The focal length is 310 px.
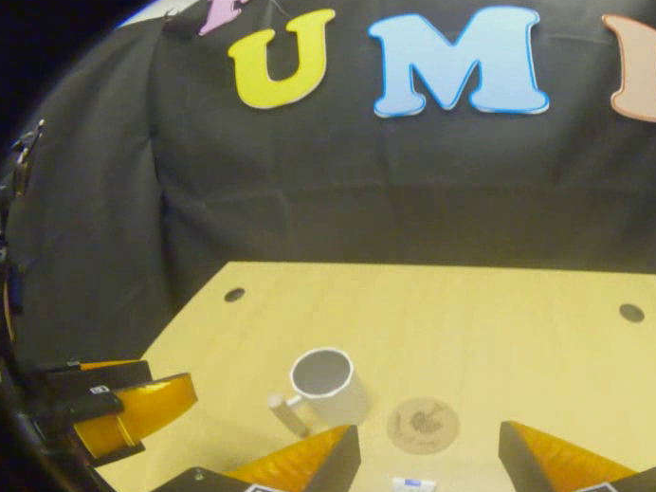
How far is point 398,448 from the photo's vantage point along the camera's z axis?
268mm

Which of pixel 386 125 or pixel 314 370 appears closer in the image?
pixel 314 370

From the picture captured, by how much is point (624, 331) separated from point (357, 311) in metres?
0.50

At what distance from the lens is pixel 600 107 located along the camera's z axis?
369mm

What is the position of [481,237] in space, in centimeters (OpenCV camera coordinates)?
(35.1, -3.0, 64.1)

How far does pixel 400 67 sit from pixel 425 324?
592 mm

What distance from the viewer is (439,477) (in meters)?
0.22

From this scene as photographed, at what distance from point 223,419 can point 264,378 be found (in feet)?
0.34

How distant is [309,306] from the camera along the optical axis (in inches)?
24.25

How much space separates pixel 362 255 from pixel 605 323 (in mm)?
614

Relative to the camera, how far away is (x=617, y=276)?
0.46 metres

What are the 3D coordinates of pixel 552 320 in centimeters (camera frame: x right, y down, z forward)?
(37.7, 14.0, 39.8)

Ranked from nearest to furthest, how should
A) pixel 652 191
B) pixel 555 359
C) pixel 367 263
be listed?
1. pixel 555 359
2. pixel 652 191
3. pixel 367 263

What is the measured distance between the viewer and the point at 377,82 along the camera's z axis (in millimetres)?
573

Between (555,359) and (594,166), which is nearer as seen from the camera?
(555,359)

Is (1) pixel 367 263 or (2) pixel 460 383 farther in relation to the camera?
(1) pixel 367 263

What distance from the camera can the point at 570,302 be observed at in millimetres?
426

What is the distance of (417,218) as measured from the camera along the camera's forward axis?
69.6cm

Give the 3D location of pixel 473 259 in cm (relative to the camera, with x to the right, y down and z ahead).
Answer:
(35.2, 3.2, 67.7)

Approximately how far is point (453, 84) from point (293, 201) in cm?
50.3

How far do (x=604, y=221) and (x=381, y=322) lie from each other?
0.57 meters

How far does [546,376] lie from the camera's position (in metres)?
0.30

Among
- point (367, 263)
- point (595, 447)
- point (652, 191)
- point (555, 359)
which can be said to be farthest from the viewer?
point (367, 263)
